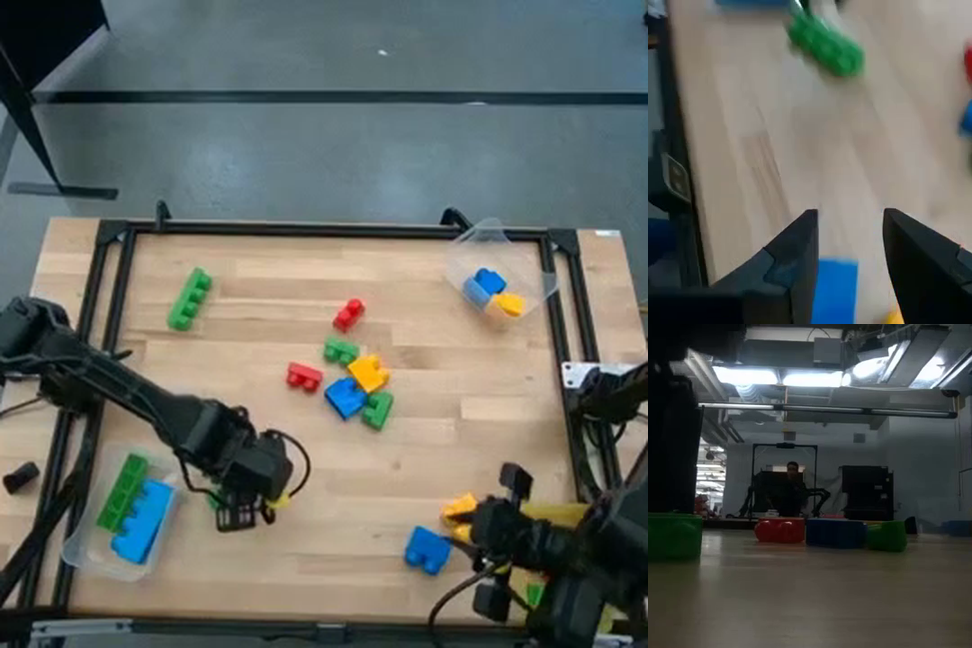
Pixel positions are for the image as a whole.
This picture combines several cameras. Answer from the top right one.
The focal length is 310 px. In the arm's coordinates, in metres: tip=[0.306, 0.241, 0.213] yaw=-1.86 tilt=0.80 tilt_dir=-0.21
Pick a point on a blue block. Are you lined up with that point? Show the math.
Blue block: pixel (833, 295)
Spot straight below the gripper: (854, 280)
Error right in the picture ≈ -0.019 m
Error up in the picture ≈ -0.012 m
Picture right, in the arm's axes = (cos(yaw), sin(yaw)) = (cos(-1.86), sin(-1.86)) = (-0.285, -0.958)
Picture up, in the arm's axes = (-sin(yaw), cos(yaw)) = (0.958, -0.285)
Move = error right · picture right + error up · picture up = -0.019 · (-0.285, -0.958) + (-0.012) · (0.958, -0.285) = (-0.006, 0.022) m
Goal = tip + move = (0.306, 0.241) + (-0.006, 0.022) = (0.300, 0.263) m
Distance to move = √((-0.006)² + 0.022²) = 0.023 m
Lined up (within 0.02 m)? 0.023 ≥ 0.02, so no
